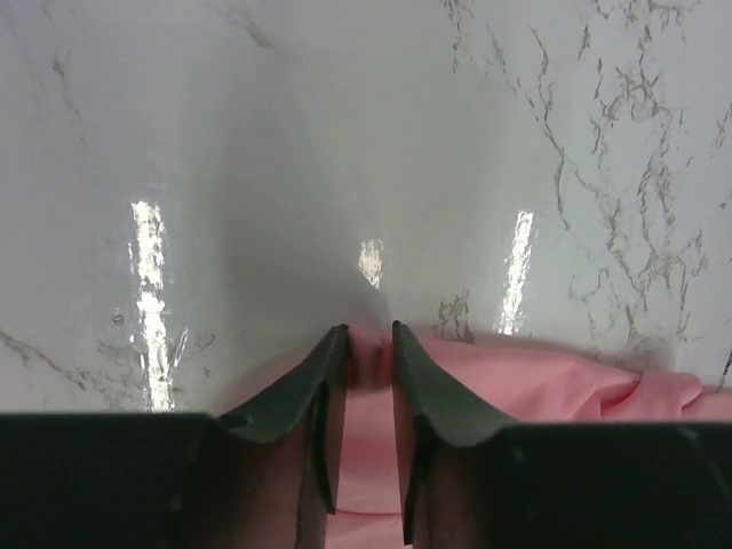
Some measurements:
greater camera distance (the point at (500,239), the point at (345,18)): The point at (500,239)
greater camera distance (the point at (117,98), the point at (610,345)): The point at (610,345)
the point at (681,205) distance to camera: 0.178 meters
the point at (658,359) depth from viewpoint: 0.202 meters
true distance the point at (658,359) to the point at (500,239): 0.107 meters
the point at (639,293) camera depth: 0.187 meters
